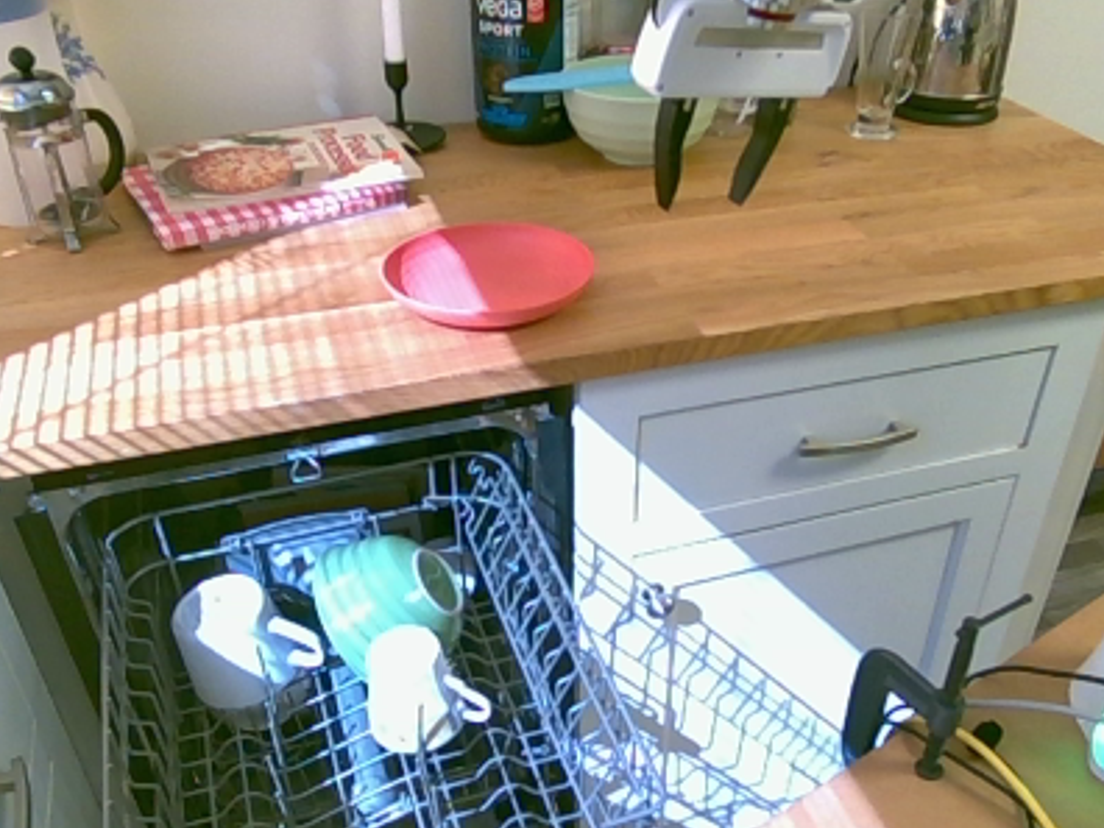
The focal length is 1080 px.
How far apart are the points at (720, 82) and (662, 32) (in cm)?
7.3
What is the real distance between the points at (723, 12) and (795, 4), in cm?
5.6
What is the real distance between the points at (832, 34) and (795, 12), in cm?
5.1
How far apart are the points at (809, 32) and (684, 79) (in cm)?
13.1
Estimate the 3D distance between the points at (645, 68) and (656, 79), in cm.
1.3
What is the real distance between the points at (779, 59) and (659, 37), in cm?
12.5
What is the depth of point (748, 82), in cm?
87.3
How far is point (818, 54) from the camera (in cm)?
89.8
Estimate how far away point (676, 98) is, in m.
0.854
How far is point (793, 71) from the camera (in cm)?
89.3
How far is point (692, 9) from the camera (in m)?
0.799
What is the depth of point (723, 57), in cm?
84.3
